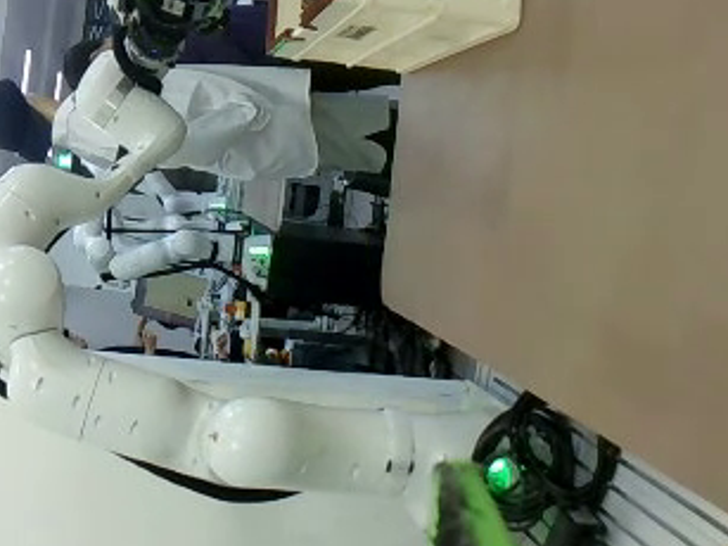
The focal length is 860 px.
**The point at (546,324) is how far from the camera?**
76.3cm

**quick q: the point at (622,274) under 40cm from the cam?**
no

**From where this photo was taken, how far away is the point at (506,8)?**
84.5cm

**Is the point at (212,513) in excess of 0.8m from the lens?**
yes

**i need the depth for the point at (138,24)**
113.1cm

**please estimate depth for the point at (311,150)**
213.9cm

